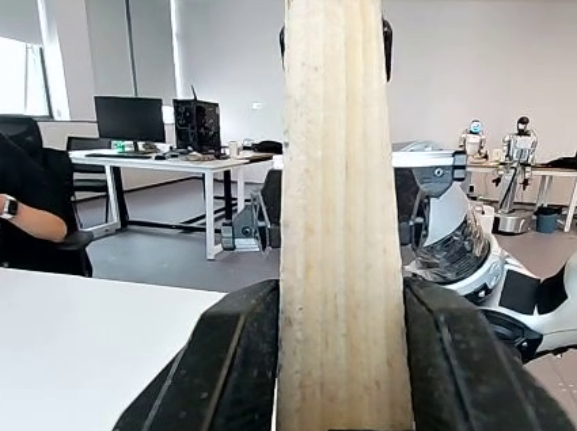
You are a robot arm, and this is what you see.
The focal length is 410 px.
For this image, is the camera closer to the surface at (288, 353) or not, when compared with the surface at (350, 42)? Reply YES or NO.
YES

Is it the surface at (412, 427) or the surface at (367, 79) that's farther from the camera?
Of the surface at (412, 427) and the surface at (367, 79), the one sitting further away is the surface at (367, 79).

Less than 0.2 m from the camera: is that where the surface at (334, 298) is? Reply YES or NO.
YES

Estimate the distance from the camera to the surface at (318, 3). Use meters. No need to be exact.
From the lens, the surface at (318, 3) is about 0.12 m away.

How far is the surface at (412, 427) away from the surface at (288, 353)? Use meters. No need to be exact.
distance from the surface at (412, 427) to the surface at (288, 353) is roughly 0.03 m

Give me the depth of the surface at (333, 22). Use meters. No need to be exact.
Judging by eye, the surface at (333, 22) is 0.12 m from the camera.

what is distance between the surface at (334, 298) and the surface at (367, 79)
Use meters. No need to be exact.
Going straight from the surface at (334, 298) to the surface at (367, 79) covers 0.06 m.

